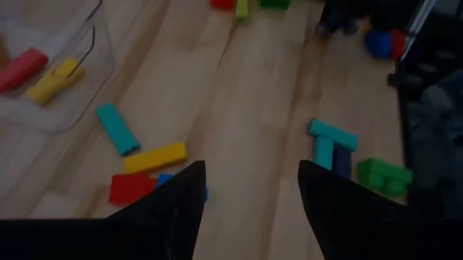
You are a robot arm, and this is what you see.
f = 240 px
### Please give the three-axis offset from the jaws to the red block at (27, 64). [centimetres]
29.2 cm left, 3.4 cm up, 23.2 cm forward

### How far is the blue block at (123, 138) from me, looking through this camera? [centimetres]
29.9 cm

### Distance, please: fingertips to the cyan block at (323, 143). [centimetres]
26.8 cm

### Should the TCP slide left or right to align with the blue block at (123, 138)?
Left

